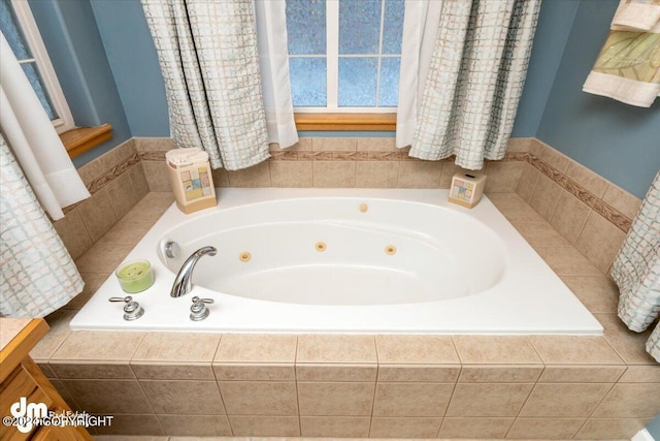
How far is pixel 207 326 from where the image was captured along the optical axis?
1.02 metres

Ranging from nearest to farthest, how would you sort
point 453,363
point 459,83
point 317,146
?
point 453,363, point 459,83, point 317,146

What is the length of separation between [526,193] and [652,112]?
0.72m

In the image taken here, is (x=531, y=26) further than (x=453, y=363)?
Yes

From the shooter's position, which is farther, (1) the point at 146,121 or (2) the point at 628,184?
(1) the point at 146,121

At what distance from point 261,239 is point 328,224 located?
381mm

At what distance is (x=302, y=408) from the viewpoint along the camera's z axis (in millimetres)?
1056

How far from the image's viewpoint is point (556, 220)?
5.08 feet

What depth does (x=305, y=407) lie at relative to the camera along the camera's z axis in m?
1.05

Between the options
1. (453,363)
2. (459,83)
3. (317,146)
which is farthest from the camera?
(317,146)

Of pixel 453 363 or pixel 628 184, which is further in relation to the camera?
pixel 628 184

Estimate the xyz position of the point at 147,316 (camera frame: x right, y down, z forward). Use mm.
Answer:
(-599, 316, 1055)

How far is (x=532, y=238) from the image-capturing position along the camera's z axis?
1.49 metres

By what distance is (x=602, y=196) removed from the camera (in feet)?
4.26

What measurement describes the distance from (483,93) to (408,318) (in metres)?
1.02

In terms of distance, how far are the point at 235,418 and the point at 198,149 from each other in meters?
1.16

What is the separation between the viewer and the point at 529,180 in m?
1.75

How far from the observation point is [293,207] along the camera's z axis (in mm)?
1771

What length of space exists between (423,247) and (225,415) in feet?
4.02

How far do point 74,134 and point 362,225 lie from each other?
1.43 m

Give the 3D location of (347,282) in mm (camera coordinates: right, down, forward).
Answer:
(94, 344, 1780)

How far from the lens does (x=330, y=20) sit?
1.53 m

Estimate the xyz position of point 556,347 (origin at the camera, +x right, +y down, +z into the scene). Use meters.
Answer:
(0.70, 0.39, 0.99)
